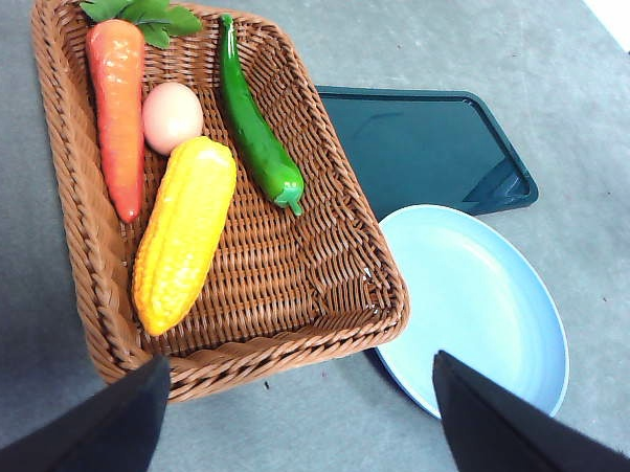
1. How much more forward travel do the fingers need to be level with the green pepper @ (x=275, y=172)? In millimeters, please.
Around 248 mm to go.
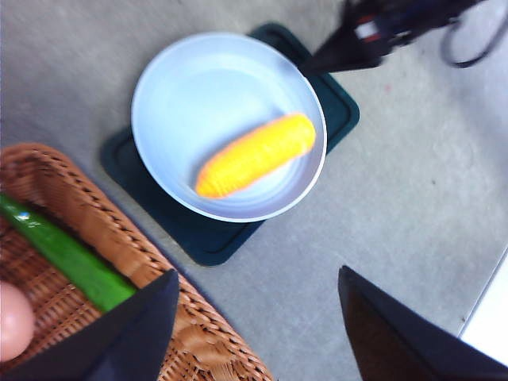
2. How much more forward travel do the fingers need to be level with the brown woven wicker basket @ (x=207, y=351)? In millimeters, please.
Around 135 mm to go.
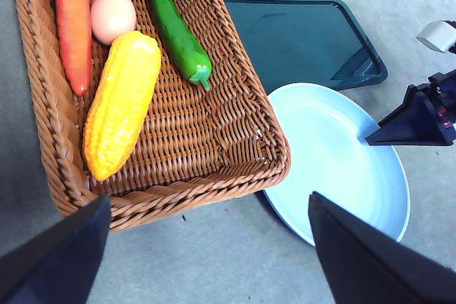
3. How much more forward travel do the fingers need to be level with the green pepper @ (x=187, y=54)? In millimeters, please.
Around 250 mm to go.
